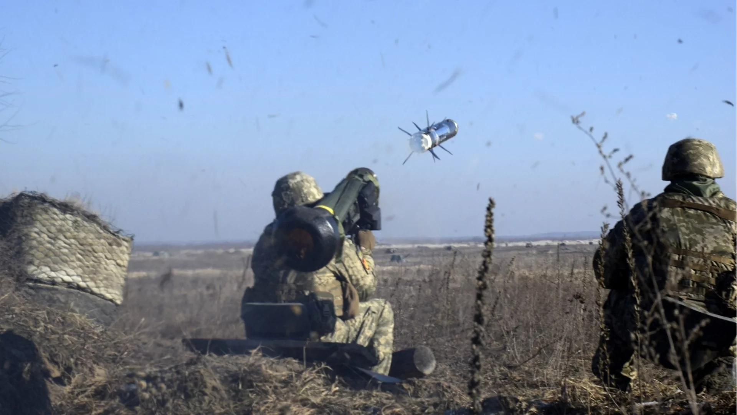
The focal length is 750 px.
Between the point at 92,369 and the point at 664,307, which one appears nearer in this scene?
the point at 664,307

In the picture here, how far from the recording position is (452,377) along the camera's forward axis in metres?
7.20

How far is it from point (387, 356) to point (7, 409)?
12.7ft

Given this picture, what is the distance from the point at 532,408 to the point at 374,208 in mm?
4472

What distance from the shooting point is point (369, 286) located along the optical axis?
332 inches

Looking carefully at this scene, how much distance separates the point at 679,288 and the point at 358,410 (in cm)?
243

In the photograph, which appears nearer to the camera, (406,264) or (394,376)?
(394,376)

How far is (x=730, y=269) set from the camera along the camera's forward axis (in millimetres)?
4715

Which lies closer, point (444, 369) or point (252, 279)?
point (444, 369)

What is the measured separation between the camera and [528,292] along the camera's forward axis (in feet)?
29.2

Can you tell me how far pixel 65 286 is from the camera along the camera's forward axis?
310 inches

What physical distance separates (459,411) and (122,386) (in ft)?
9.88

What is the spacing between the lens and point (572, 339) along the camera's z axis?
19.4 feet

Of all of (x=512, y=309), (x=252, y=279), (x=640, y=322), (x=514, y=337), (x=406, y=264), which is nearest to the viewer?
(x=640, y=322)

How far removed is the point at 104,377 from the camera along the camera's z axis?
22.0 ft

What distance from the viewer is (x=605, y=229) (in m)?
4.39

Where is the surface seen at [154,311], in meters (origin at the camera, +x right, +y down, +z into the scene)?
(-2.96, 1.43, 10.41)

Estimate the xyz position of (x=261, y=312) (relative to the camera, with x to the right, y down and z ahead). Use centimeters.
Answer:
(-105, 104, 743)

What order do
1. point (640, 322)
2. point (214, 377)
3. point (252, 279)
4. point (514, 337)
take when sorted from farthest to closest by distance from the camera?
1. point (252, 279)
2. point (514, 337)
3. point (214, 377)
4. point (640, 322)

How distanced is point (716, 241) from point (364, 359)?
3.38 m

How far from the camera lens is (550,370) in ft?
18.7

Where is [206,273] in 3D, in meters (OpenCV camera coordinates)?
(-3.29, 1.34, 15.34)

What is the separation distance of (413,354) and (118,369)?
2.91 meters
